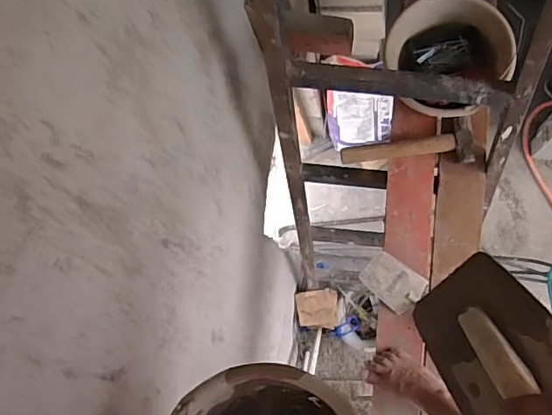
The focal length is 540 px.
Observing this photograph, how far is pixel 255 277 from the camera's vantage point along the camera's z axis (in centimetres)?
138.4

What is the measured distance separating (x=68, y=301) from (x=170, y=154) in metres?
0.293

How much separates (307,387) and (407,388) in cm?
52.8

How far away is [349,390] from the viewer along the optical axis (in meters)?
2.177

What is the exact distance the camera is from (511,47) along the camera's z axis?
3.207 feet

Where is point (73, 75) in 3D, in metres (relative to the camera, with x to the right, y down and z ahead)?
(-0.192, -0.130, 0.591)

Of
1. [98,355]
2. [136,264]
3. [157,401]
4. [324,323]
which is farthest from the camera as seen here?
[324,323]

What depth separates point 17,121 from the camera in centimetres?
51.4

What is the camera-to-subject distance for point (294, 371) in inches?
24.91

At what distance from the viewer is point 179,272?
0.905m

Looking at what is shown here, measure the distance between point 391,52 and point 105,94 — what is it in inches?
24.97

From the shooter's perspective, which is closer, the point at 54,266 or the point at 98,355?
the point at 54,266

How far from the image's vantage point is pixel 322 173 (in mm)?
1265

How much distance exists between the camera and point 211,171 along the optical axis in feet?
3.381

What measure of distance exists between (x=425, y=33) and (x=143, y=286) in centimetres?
72.8

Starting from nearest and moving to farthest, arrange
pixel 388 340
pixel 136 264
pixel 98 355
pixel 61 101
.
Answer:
1. pixel 61 101
2. pixel 98 355
3. pixel 136 264
4. pixel 388 340

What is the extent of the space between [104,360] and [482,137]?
86.2 cm

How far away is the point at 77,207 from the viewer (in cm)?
61.3

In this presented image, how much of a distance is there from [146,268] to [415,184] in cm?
60.8

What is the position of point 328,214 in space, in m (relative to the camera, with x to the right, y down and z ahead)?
(0.242, 0.030, 2.306)

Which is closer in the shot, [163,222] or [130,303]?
[130,303]

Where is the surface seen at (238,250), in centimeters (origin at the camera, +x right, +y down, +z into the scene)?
(-6.9, 9.5, 120.8)

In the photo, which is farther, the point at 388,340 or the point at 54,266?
the point at 388,340
